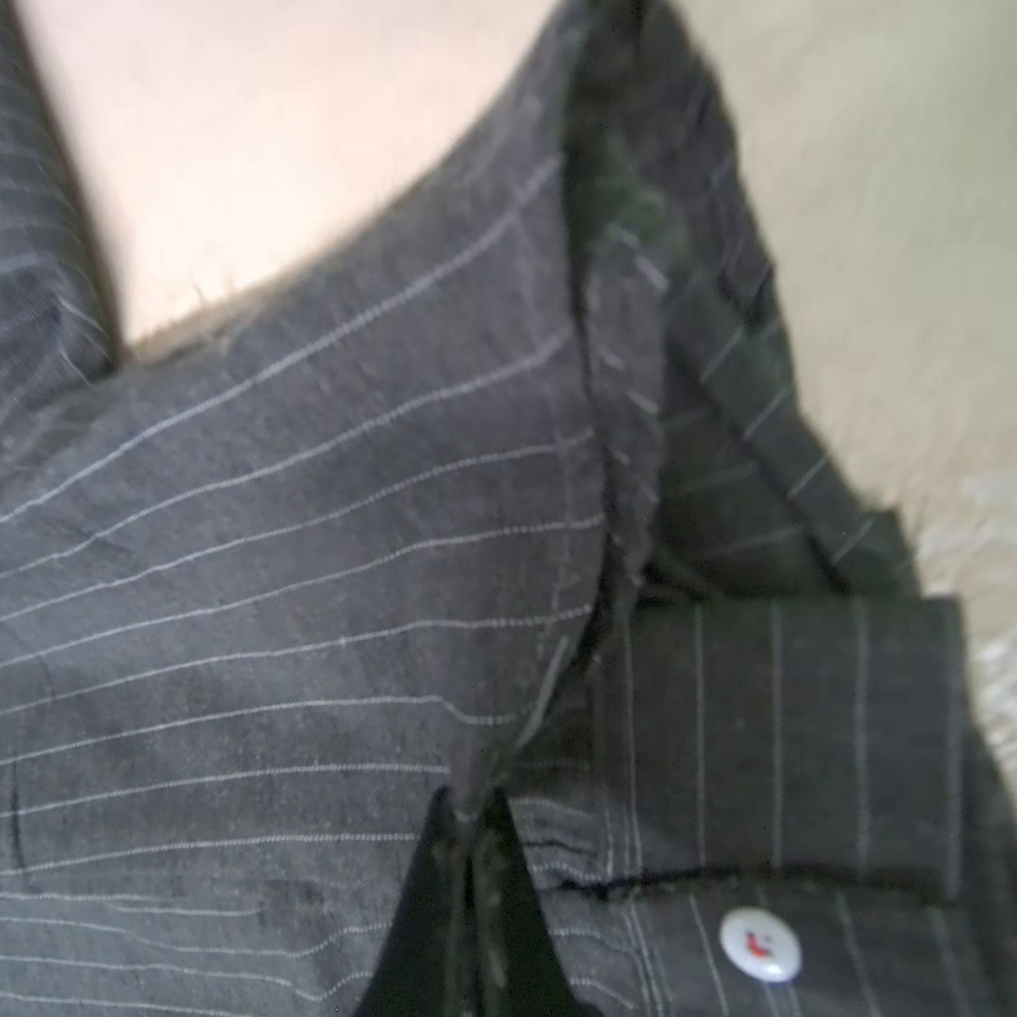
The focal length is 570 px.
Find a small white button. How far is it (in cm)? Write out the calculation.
Pixel: (755, 937)
Edges: (743, 971), (778, 918)
Span in pixels = sqrt((778 - 743)**2 + (971 - 918)**2) = 64 px
Real span ~ 1.1 cm
Depth = focal length * real span / span in pixels = 570 * 1.1 / 64 = 9.8 cm
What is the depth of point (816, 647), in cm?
9.0
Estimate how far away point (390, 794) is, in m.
0.129
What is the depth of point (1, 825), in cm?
16.6
